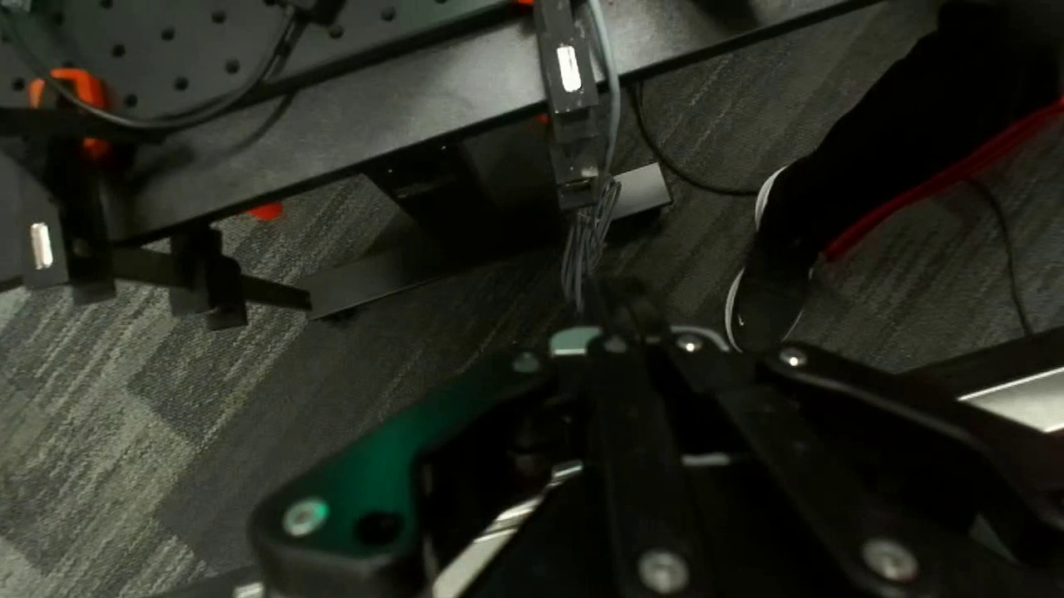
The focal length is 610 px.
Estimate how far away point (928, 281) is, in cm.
100.4
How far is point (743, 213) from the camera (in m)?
1.037
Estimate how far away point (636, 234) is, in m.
1.048
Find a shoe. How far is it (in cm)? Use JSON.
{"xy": [770, 285], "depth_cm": 98.1}
